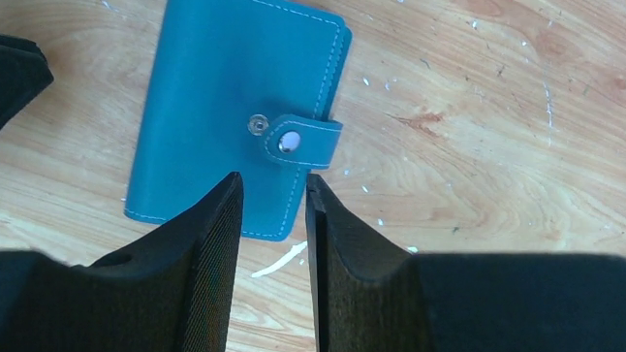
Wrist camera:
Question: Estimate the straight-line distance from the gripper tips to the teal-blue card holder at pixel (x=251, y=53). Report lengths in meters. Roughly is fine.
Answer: 0.06 m

